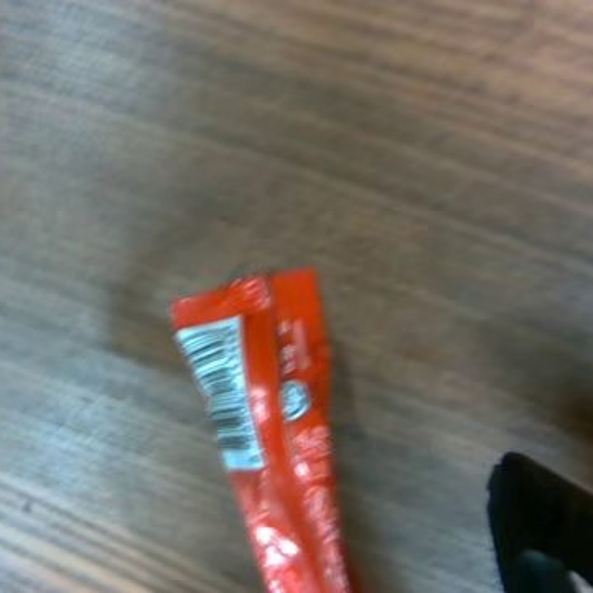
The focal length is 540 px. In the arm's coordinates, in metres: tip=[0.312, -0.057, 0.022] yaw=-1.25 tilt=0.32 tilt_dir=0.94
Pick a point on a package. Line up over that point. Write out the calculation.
Package: pixel (252, 340)
Going straight down, the gripper lands at: (230, 441)
Gap right in the image ≈ 0.003 m
Gap up in the image ≈ 0.020 m
Image right, in the arm's axes = (cos(yaw), sin(yaw)) = (cos(-1.25), sin(-1.25)) = (0.315, -0.949)
Image up, in the arm's axes = (-sin(yaw), cos(yaw)) = (0.949, 0.315)
Move = gap right × image right + gap up × image up = 0.003 × (0.315, -0.949) + 0.020 × (0.949, 0.315) = (0.020, 0.003) m
New position = tip + move = (0.312, -0.057) + (0.020, 0.003) = (0.332, -0.054) m
Distance to move = √(0.020² + 0.003²) = 0.02022 m
Lined up already (within 0.02 m)? 0.02022 ≥ 0.02, so no
